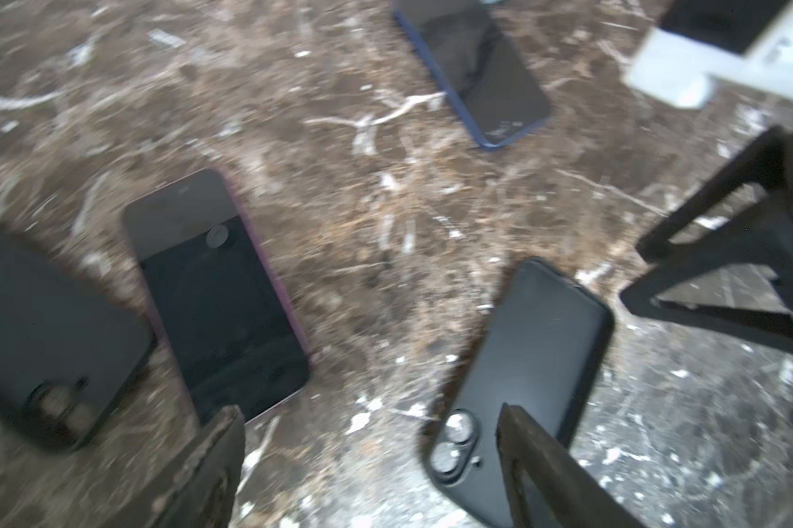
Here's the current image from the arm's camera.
Moving your eyes upward from the bottom of the picture, which do you hit first: the blue-edged phone seen at <499, 100> or the maroon-edged phone seen at <227, 321>?
the maroon-edged phone

If the blue-edged phone seen at <499, 100> and the maroon-edged phone seen at <227, 321> were packed in a box in reverse order from how the photo shows them, which side would the blue-edged phone seen at <499, 100> be on, left or right?
left

Suppose an object were set at the exact midpoint of the maroon-edged phone seen at <227, 321> and the blue-edged phone seen at <499, 100>. Would it show up left of the maroon-edged phone seen at <227, 321> in the image?
no

Treating the image as a 2D array with row 0 at the bottom, is the blue-edged phone seen at <499, 100> in a higher-numbered row than the maroon-edged phone seen at <227, 321>?
yes

